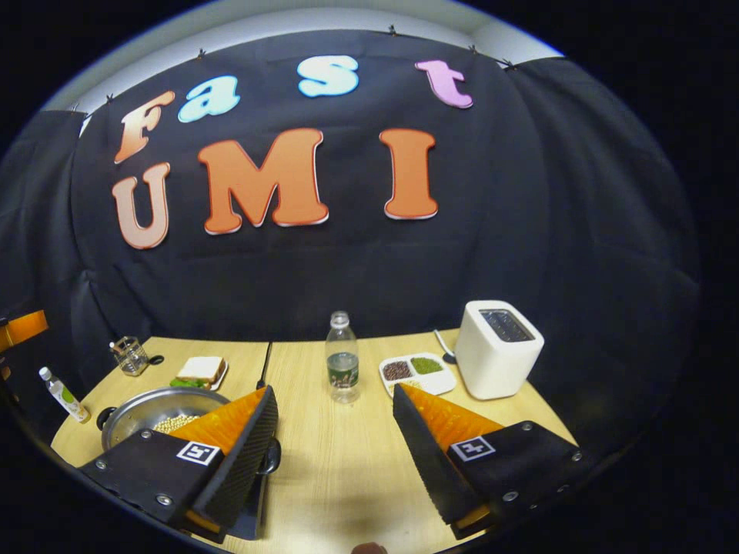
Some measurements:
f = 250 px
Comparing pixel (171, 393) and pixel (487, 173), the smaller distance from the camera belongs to pixel (171, 393).
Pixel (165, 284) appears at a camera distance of 56.0 cm.
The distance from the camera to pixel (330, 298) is 69.2 cm.
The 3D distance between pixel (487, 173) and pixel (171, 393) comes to 101.0 cm.
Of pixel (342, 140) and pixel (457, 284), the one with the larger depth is pixel (457, 284).
